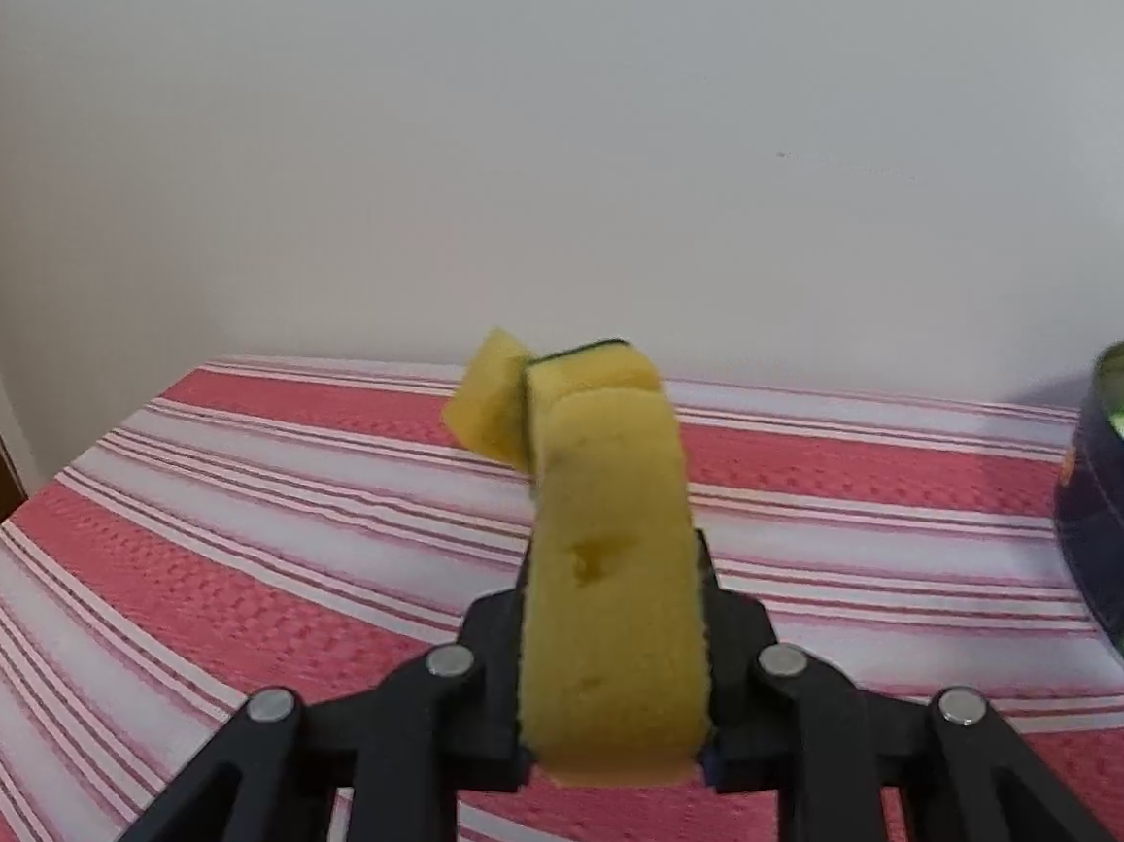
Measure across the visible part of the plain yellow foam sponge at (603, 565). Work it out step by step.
Physical size ≈ 2.5 cm
Edge pixels: (529, 565), (696, 565)
Apparent size = 696 − 529 = 167 px
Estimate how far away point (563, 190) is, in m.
0.33
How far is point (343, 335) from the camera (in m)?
0.43
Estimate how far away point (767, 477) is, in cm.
27.3
